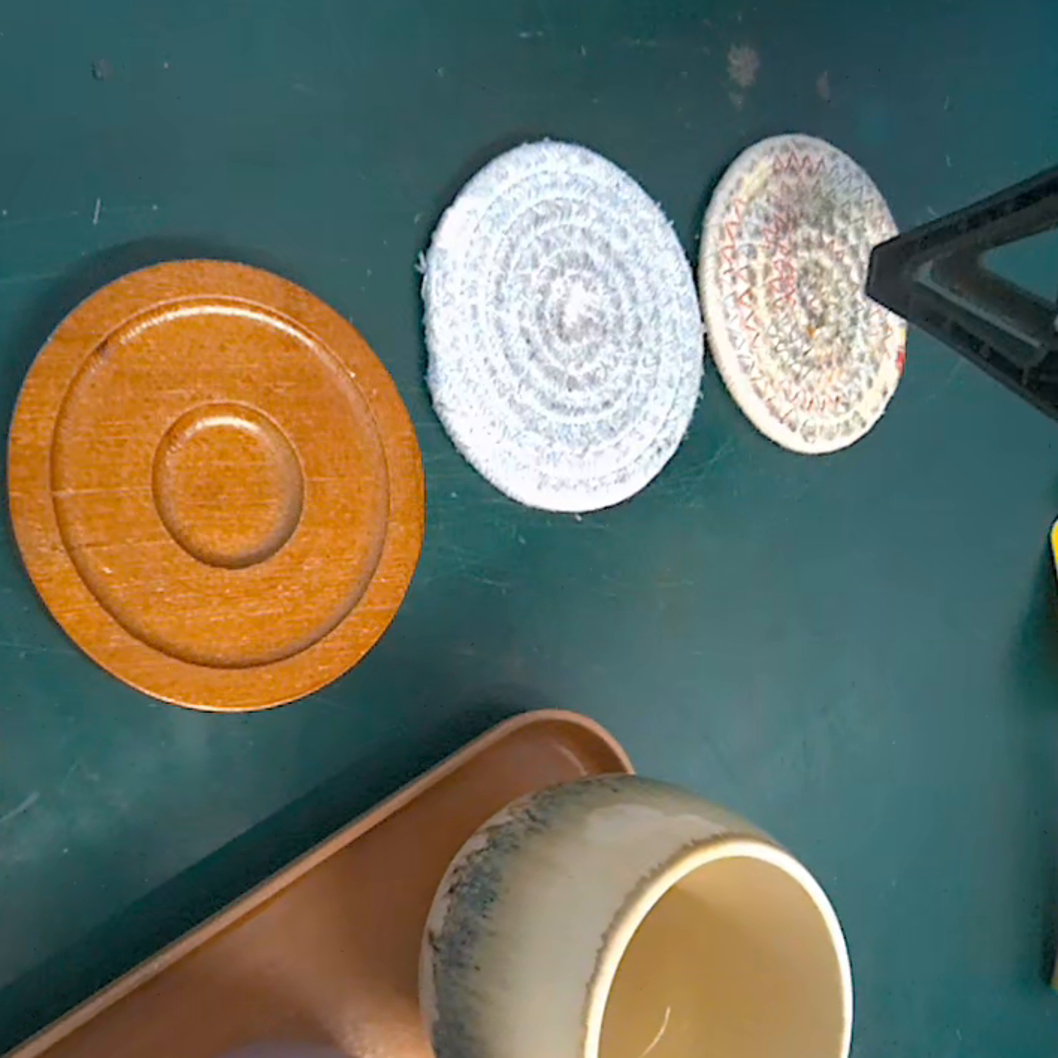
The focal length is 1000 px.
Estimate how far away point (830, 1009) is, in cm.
25.5
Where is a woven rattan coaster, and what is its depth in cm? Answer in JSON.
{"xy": [810, 348], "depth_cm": 36.3}
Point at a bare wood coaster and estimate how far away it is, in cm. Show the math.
Position in the image: (212, 441)
Edge pixels: (9, 484), (423, 484)
Span in the image = 423 − 9 = 414 px
True span ≈ 10.7 cm
Distance = focal length × true span ÷ span in the image = 1000 × 10.7 ÷ 414 = 25.8 cm
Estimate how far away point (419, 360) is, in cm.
29.3
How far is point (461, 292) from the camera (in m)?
0.29
